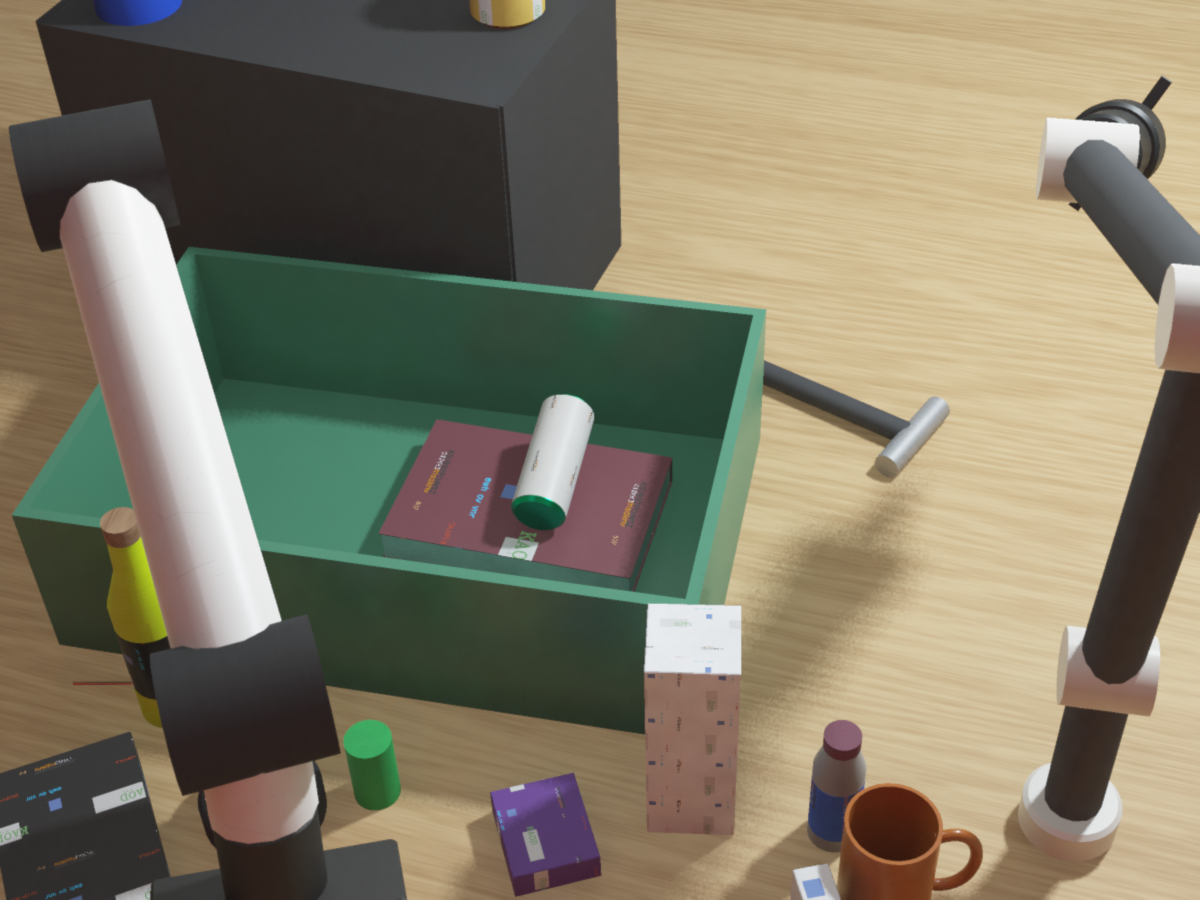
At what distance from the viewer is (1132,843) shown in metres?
1.39

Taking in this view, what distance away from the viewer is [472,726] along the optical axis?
150.2 cm

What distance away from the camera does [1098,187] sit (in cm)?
117.2

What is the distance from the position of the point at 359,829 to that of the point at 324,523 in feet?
1.21

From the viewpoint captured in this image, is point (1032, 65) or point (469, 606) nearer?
point (469, 606)

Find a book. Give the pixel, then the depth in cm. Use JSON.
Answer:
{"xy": [485, 530], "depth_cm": 163.0}

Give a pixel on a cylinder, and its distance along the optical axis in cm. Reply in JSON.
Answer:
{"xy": [372, 764], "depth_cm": 139.7}

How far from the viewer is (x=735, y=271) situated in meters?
1.98

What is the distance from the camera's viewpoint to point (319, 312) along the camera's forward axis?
1.77 meters

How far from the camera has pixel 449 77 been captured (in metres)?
1.63

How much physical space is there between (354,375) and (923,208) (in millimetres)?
733

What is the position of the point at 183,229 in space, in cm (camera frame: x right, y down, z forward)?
(-45.2, -24.0, 184.9)

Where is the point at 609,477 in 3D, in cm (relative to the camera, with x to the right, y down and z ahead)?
(0.9, 2.7, 167.9)

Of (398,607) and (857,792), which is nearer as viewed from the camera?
(857,792)

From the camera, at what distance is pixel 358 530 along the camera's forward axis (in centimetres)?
168.2

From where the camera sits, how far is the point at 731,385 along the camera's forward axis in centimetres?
171.4

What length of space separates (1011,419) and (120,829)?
0.97 metres

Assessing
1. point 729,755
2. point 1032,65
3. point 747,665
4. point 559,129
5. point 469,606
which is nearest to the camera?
point 729,755

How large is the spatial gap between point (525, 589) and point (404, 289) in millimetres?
449
